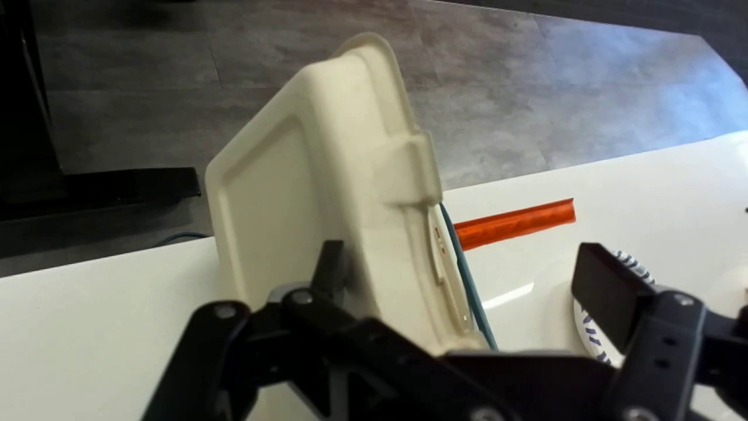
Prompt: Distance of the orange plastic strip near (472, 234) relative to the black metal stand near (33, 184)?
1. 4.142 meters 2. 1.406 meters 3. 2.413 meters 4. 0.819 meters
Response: 4

